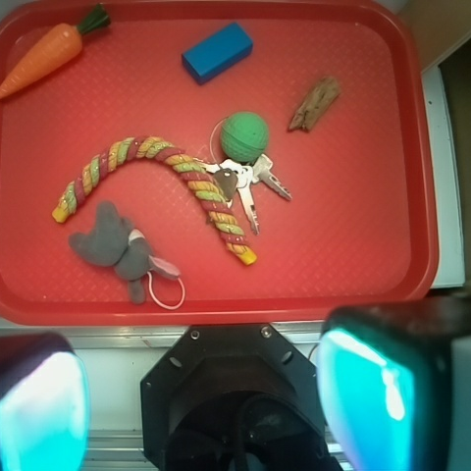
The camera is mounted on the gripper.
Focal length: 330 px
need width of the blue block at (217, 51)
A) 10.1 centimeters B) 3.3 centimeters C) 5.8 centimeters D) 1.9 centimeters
B
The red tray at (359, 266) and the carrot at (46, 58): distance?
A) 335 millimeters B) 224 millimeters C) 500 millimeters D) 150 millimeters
A
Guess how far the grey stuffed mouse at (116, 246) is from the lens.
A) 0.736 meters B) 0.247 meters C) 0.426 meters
B
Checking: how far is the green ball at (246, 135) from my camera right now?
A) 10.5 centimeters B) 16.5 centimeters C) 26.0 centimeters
C
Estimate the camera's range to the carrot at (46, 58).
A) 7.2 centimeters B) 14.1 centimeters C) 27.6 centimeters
C
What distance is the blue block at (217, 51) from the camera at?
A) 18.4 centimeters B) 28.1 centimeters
B
